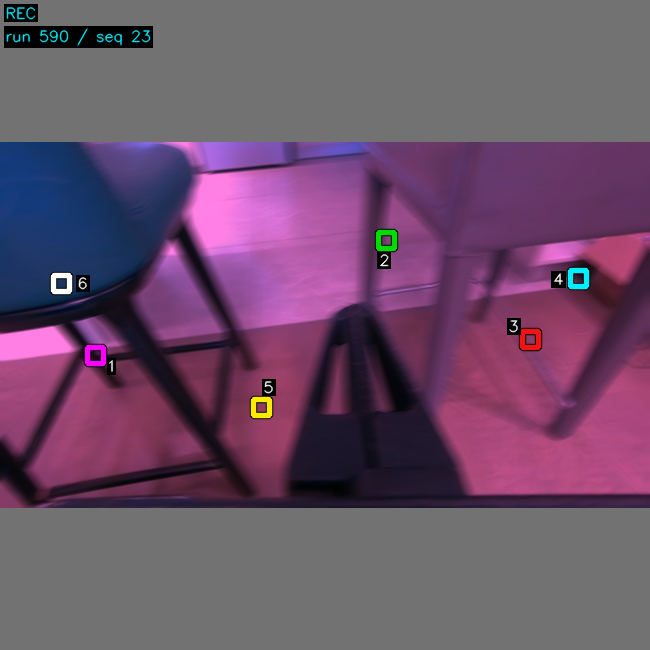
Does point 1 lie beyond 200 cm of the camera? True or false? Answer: false
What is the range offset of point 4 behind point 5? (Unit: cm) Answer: 30.2
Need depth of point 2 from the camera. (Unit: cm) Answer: 151.1
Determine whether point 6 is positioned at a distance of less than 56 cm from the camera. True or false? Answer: true
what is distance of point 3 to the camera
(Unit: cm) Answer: 100.7
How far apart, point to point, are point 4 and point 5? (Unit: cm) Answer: 121.0
